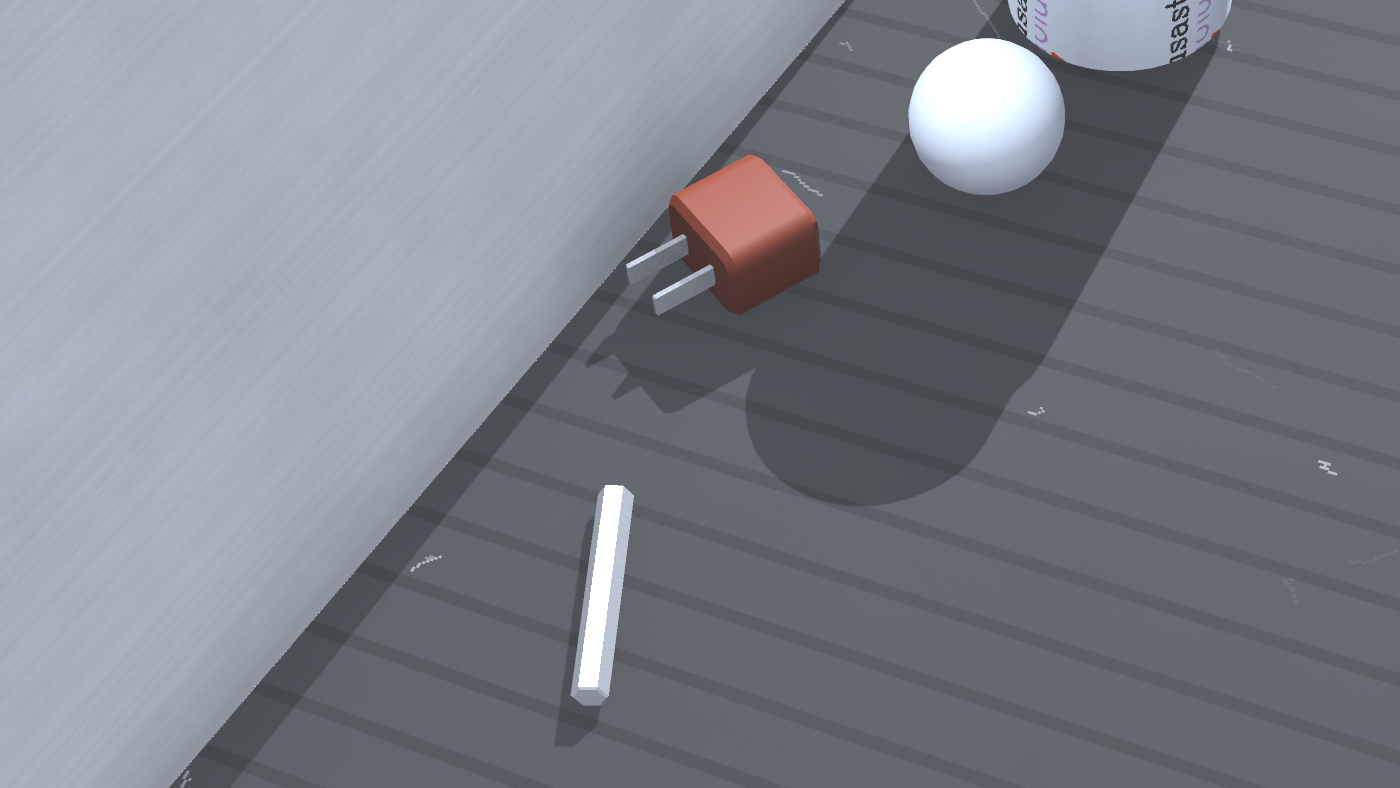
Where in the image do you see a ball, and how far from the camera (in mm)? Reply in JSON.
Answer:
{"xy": [986, 116], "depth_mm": 701}

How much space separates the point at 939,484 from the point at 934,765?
7.8 cm

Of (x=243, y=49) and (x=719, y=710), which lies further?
(x=719, y=710)

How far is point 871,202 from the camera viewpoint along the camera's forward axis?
0.733 m

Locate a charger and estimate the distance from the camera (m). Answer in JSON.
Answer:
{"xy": [735, 239], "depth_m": 0.698}

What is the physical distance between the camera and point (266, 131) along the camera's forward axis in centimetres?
57.1

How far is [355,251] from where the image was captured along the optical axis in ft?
2.026

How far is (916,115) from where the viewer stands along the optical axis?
714 mm

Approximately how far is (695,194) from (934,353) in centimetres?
7.2

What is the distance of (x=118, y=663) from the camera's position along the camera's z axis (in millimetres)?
602

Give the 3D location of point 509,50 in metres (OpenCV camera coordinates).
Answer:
(-0.043, -0.078, 0.639)

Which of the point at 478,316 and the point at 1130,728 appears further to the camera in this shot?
the point at 478,316

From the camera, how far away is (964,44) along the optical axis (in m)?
0.715

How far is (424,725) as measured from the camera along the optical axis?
64.5cm

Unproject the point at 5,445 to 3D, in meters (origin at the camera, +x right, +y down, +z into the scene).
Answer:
(-0.133, 0.010, 0.539)

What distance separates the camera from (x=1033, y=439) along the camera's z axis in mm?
680

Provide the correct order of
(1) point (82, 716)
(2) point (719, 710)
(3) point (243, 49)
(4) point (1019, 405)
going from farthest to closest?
(4) point (1019, 405)
(2) point (719, 710)
(1) point (82, 716)
(3) point (243, 49)

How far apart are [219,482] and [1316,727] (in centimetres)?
24.6

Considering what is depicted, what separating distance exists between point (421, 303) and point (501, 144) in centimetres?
4.1
